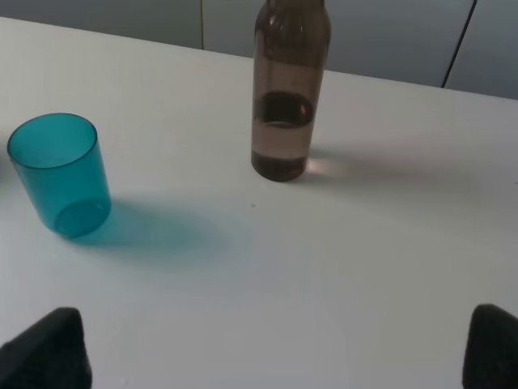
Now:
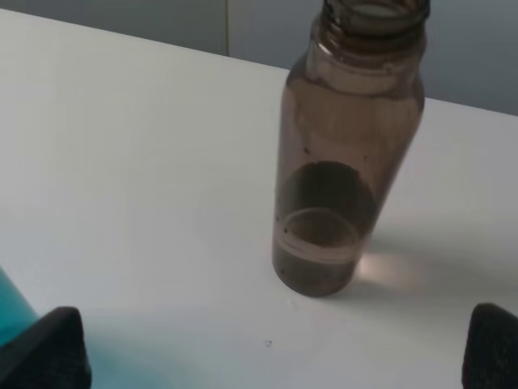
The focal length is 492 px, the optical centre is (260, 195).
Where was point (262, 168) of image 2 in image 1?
[240, 115]
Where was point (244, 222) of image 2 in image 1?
[231, 145]
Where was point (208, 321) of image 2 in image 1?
[211, 196]
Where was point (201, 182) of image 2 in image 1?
[198, 124]
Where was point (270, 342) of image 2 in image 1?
[253, 205]
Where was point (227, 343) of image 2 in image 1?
[225, 206]
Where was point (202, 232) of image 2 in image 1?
[202, 150]
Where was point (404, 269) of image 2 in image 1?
[339, 167]
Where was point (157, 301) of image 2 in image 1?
[175, 186]
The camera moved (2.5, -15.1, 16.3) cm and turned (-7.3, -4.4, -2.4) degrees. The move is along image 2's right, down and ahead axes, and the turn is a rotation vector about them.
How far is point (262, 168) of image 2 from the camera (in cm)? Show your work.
Same point in image 1: (240, 115)
Lens distortion: small
With the camera's turn undone = (240, 115) rotated by (7.3, 4.4, 2.4) degrees = (283, 49)
Parallax in y = 49 − 168 = -119 px
Pixels from centre = 49 − 195 = -146 px
Depth = (focal length × move down − pixels from centre × move ahead) ÷ parallax = (492 × (-15.1) − (-146) × 16.3) ÷ (-119) = (-7429.2 − (-2379.8)) ÷ (-119) = -5049.4 ÷ (-119) = 42.4 cm
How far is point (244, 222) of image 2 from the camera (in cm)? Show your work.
Same point in image 1: (231, 145)
Lens distortion: small
With the camera's turn undone = (231, 145) rotated by (7.3, 4.4, 2.4) degrees = (272, 80)
Parallax in y = 80 − 222 = -142 px
Pixels from centre = 80 − 195 = -115 px
Depth = (focal length × move down − pixels from centre × move ahead) ÷ parallax = (492 × (-15.1) − (-115) × 16.3) ÷ (-142) = (-7429.2 − (-1874.5)) ÷ (-142) = -5554.7 ÷ (-142) = 39.1 cm
